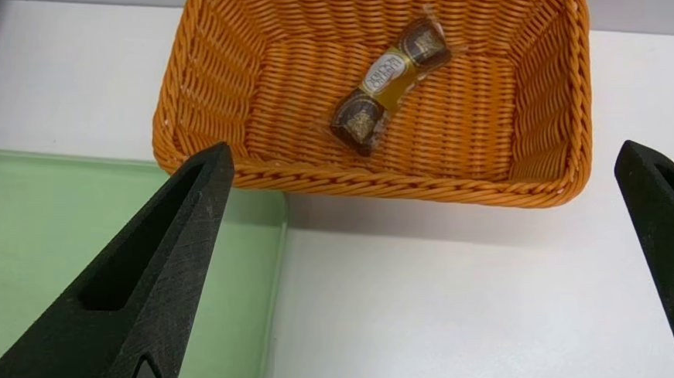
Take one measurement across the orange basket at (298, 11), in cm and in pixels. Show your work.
Real size ≈ 29.4 cm
Edges: (170, 61), (588, 85)
Size in the image = √((588 − 170)² + (85 − 61)²) = 419 px
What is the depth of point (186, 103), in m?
0.364
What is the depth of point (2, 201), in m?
0.423
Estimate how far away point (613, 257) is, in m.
0.389
